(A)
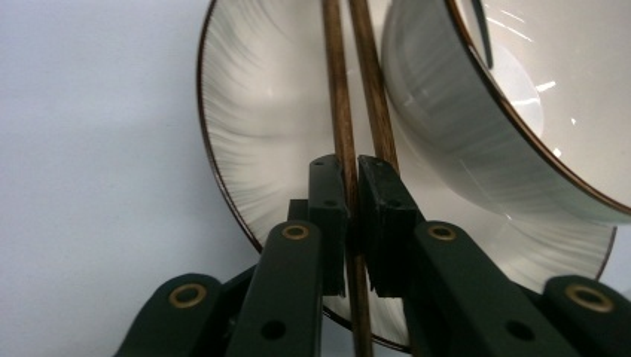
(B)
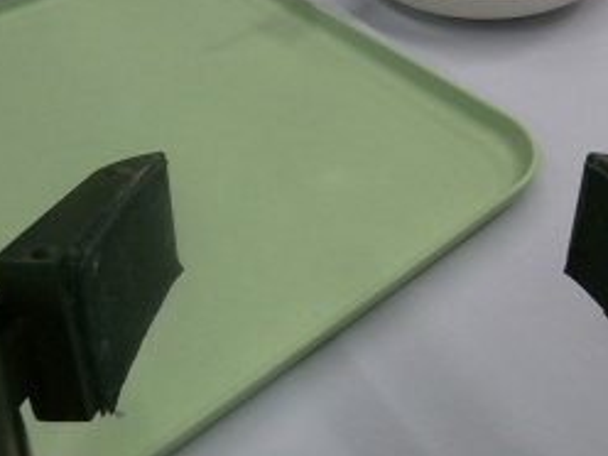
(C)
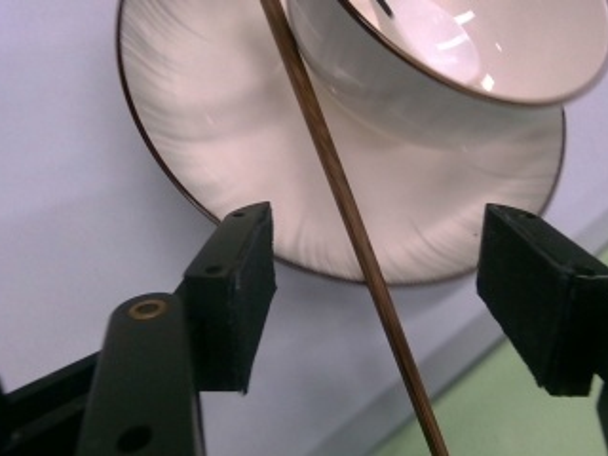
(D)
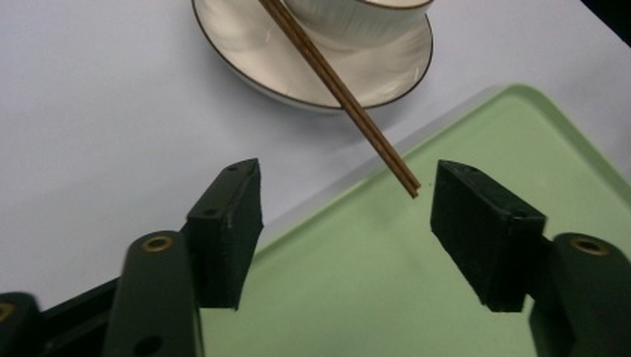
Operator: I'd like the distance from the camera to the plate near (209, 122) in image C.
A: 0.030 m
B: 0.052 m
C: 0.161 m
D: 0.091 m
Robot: C
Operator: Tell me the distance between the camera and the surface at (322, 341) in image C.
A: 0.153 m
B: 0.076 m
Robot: A
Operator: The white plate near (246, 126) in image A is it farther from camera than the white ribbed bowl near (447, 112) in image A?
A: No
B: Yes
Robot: B
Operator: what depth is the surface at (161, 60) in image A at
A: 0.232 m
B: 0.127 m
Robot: B
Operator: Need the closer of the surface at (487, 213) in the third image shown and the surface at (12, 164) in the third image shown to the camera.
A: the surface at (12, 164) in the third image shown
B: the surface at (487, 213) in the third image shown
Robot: B
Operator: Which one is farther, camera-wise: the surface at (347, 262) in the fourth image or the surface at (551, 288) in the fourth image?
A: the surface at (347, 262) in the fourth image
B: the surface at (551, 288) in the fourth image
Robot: A
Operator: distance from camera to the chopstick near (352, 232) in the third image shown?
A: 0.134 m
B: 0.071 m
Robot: A
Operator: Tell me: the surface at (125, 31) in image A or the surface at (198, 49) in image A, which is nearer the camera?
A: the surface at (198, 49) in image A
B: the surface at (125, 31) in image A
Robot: A
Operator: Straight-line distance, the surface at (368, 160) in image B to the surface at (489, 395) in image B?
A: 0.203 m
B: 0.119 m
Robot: B
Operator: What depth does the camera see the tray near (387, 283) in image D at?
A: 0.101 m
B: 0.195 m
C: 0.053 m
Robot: B
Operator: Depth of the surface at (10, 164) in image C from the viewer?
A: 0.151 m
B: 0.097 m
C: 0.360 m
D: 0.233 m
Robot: A
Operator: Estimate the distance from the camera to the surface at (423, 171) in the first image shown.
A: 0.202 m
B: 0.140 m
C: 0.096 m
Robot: B
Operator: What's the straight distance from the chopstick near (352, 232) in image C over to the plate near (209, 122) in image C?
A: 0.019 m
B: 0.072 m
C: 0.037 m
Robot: B
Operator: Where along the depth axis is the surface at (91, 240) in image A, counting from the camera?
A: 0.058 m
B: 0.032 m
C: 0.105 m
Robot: C
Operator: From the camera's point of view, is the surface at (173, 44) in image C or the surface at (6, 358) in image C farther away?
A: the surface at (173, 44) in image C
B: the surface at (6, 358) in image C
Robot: A
